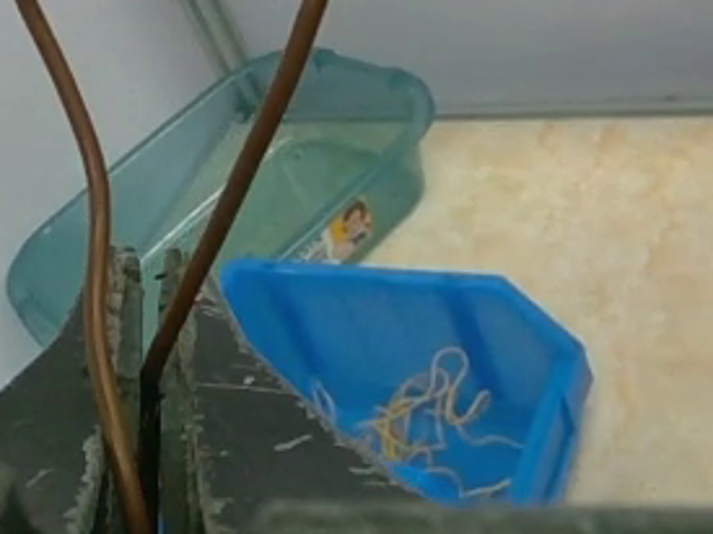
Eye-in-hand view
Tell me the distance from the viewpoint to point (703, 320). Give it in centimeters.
Approximately 78.2 centimeters.
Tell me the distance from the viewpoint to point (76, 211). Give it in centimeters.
Approximately 97.7 centimeters.
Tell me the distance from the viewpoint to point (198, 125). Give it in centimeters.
Approximately 107.0 centimeters.
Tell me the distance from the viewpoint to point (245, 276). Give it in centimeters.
Approximately 78.8 centimeters.
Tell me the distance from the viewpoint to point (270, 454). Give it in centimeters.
Approximately 8.0 centimeters.
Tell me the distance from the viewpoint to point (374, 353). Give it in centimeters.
Approximately 78.6 centimeters.
